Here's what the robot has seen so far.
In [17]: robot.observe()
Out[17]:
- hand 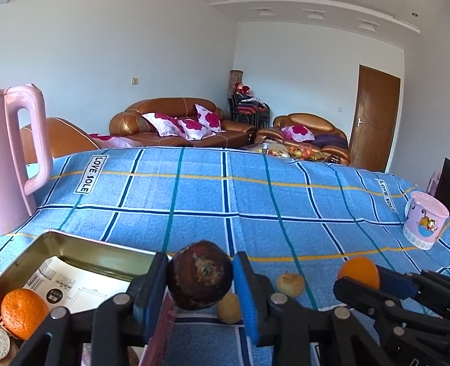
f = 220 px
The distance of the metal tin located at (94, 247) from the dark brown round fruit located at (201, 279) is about 12.1cm.
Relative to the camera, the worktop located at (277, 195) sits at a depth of 34.9cm.
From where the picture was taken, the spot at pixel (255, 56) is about 389.5cm away.
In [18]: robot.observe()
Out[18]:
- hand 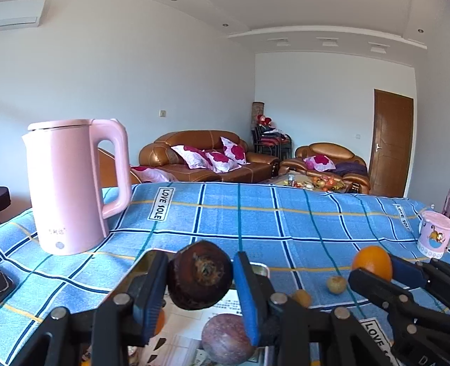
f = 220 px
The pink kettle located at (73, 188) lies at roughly 26.7cm from the camera.
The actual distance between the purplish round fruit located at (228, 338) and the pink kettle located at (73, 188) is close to 29.2cm.
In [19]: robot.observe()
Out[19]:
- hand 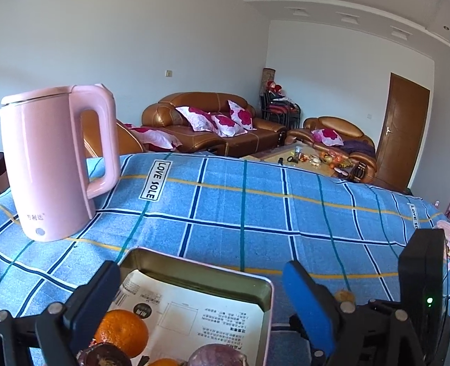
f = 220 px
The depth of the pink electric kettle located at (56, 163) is 21.5cm.
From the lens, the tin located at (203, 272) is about 20.0cm away.
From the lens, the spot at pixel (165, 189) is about 35.4cm away.
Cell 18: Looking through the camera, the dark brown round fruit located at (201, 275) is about 10.5cm away.
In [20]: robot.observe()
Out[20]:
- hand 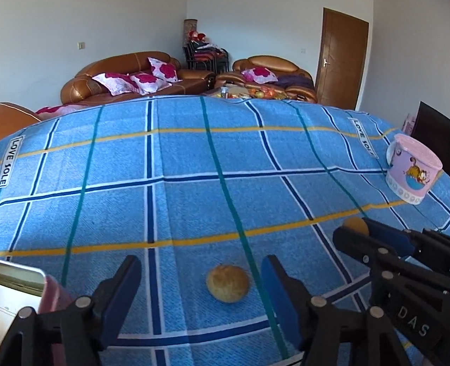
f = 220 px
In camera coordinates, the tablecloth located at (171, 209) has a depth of 19.4cm.
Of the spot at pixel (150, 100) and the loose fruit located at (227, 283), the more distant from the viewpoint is the spot at pixel (150, 100).
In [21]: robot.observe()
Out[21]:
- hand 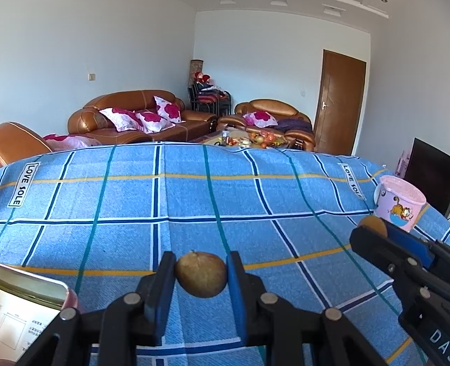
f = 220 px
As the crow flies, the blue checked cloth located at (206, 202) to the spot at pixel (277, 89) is 403.0cm.
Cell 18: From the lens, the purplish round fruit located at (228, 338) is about 13.1cm away.
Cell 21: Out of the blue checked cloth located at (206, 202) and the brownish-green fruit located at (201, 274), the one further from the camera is the blue checked cloth.
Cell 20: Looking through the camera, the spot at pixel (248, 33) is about 326.6cm away.
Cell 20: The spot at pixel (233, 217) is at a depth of 19.6cm.
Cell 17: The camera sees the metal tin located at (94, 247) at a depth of 16.3cm.
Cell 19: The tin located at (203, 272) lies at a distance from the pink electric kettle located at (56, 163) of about 23.0cm.
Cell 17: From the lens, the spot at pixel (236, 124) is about 347.1cm away.
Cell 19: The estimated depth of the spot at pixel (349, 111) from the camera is 339.8cm.
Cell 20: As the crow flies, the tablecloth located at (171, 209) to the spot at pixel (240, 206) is 6.6cm.
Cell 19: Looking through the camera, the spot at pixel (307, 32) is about 334.1cm away.
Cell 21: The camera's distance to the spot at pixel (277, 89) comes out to 373.6cm.
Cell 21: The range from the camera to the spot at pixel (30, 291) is 11.4cm.
